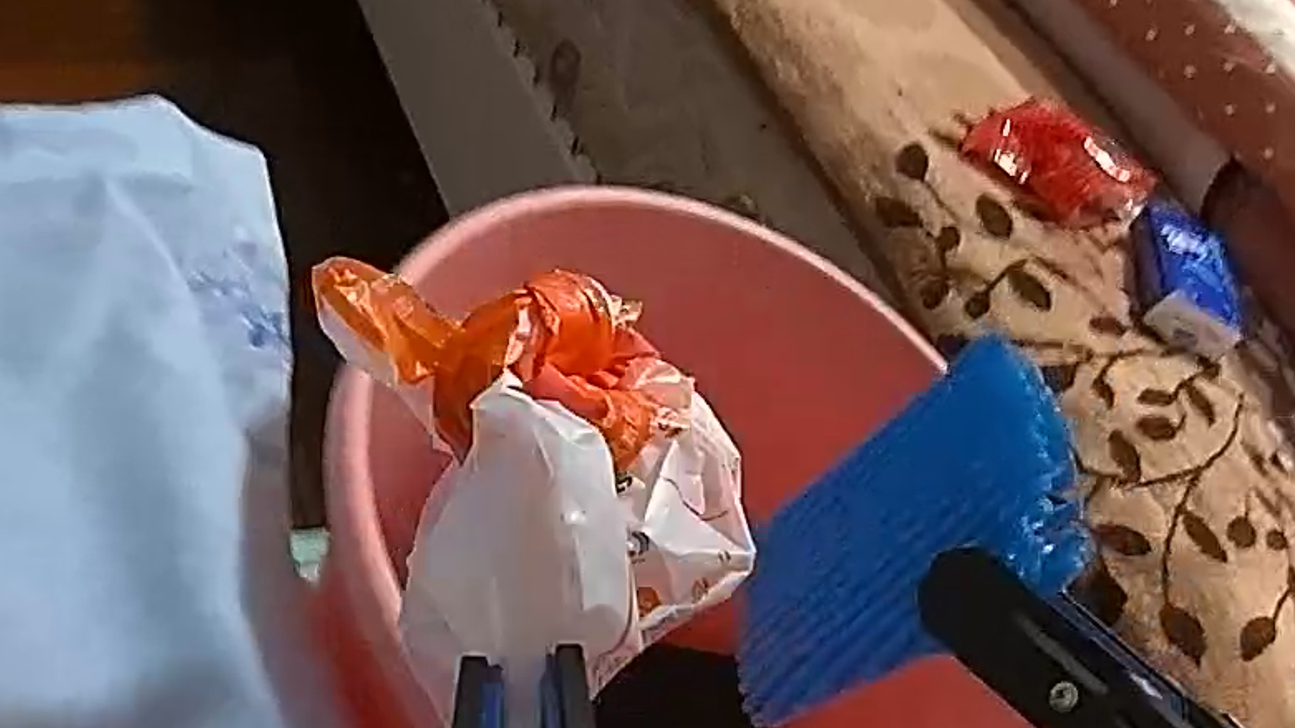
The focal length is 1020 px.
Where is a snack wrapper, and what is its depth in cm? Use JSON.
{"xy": [582, 519], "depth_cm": 12.3}
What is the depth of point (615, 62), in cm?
65.9
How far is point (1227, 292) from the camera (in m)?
0.427
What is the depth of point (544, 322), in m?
0.143
